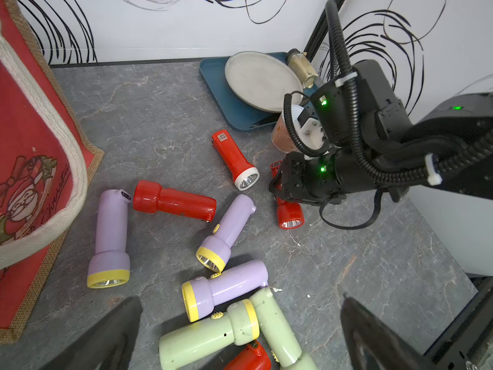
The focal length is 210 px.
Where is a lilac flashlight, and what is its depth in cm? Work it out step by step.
Pixel: (206, 293)
Endpoints: (184, 304), (266, 268)
Size in pixels = sqrt((266 - 184)^2 + (304 - 268)^2) = 90 px
Actual size: about 12.0 cm
Distance = focal length * actual size / size in pixels = 210 * 12.0 / 90 = 28.0 cm
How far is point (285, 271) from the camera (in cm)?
34.7
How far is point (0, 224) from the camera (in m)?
0.188
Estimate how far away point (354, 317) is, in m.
0.082
